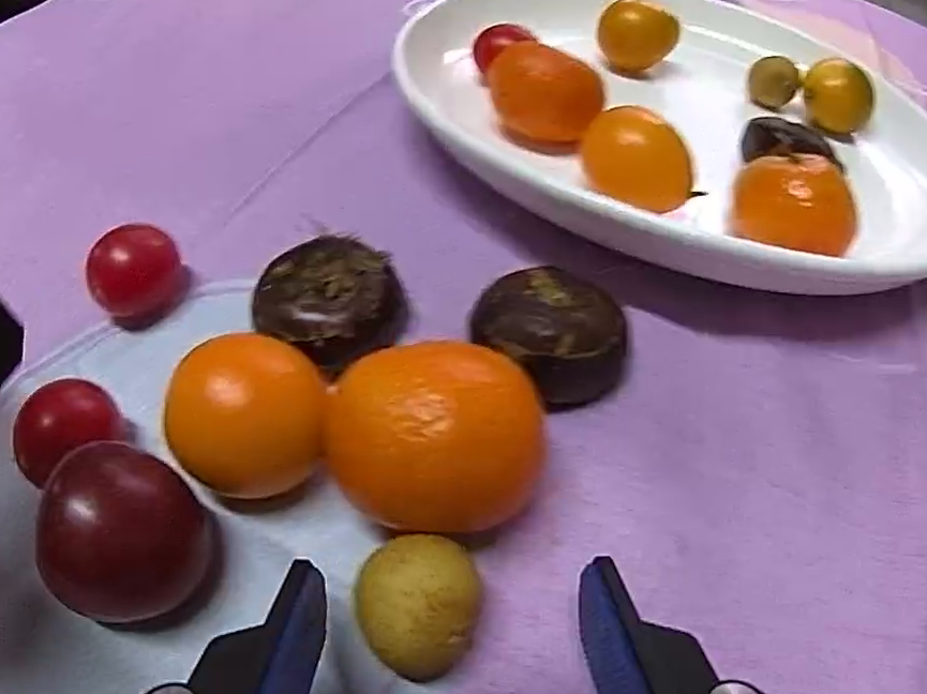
From the viewpoint of someone looking back toward the camera, is the small yellow fruit at (x=420, y=603) right of the dark red plum at (x=123, y=530)? No
If the wrist camera were aimed at the dark red plum at (x=123, y=530), which way should it pan to aim at the small yellow fruit at (x=420, y=603), right or left? Right
After a pan to centre the white oval plate at (x=786, y=272) that stops halfway, on which side of centre does the white oval plate at (x=786, y=272) remain, left or right? Right
